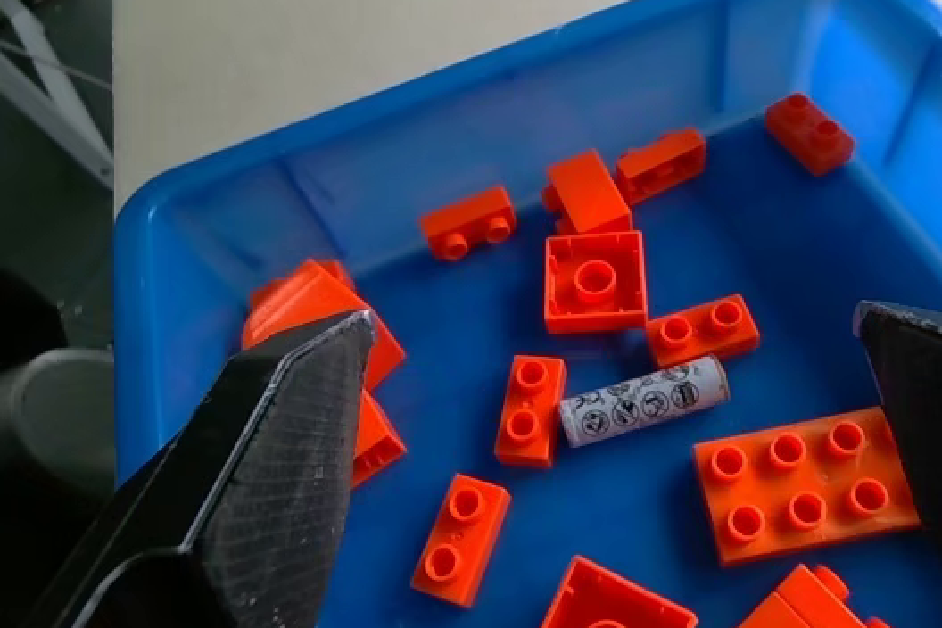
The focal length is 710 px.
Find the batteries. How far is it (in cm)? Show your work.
Location: (644, 402)
Edge pixels: (562, 426), (727, 376)
Span in the image = √((727 - 562)² + (426 - 376)²) = 172 px
Actual span ≈ 4.6 cm
Distance from the camera = focal length · actual span / span in the image = 710 · 4.6 / 172 = 19.0 cm
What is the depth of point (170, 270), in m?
0.196
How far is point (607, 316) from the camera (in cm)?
20.6
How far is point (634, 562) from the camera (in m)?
0.176
